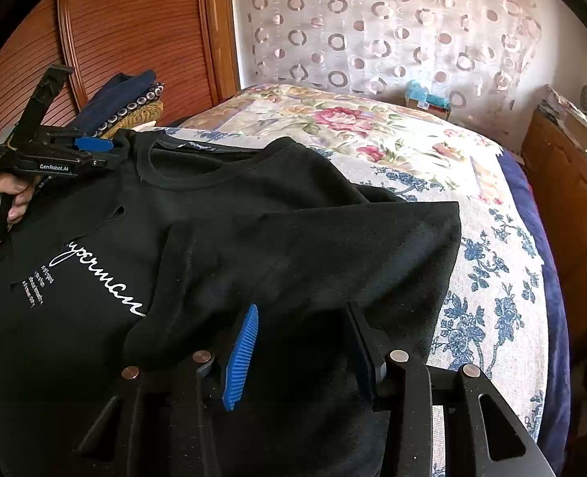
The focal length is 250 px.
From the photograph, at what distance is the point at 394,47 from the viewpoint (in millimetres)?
1300

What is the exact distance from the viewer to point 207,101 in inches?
44.10

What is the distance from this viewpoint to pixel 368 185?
0.20 metres

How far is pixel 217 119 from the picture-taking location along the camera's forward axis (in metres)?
0.90

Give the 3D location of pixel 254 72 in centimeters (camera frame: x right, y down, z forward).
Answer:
(-34.7, -145.5, 186.0)

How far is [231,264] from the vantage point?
0.15 m

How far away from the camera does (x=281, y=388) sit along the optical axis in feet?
0.35

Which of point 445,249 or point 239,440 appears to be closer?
point 239,440

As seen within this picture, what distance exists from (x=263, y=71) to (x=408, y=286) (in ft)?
7.41

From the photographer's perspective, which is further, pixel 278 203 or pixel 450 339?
pixel 278 203

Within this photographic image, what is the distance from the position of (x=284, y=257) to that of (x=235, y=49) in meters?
2.31

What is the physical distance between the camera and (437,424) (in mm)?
88

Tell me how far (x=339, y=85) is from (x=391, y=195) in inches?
75.15

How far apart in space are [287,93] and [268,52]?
0.94 metres

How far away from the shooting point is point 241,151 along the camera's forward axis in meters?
0.23

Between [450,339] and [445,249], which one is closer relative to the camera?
[450,339]

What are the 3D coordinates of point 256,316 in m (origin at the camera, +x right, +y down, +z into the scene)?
(-0.017, 0.037, 0.115)

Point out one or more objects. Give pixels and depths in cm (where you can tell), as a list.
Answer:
- floral bedspread [383,133]: 88.0 cm
- black T-shirt [221,198]: 19.3 cm
- wooden wardrobe [132,32]
